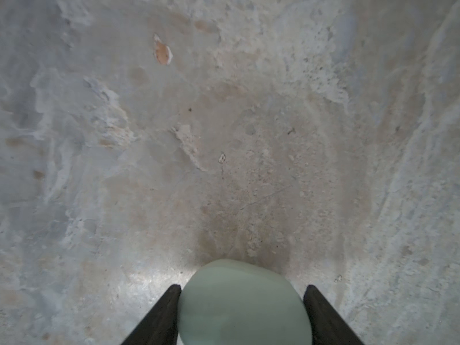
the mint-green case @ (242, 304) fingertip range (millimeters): 19
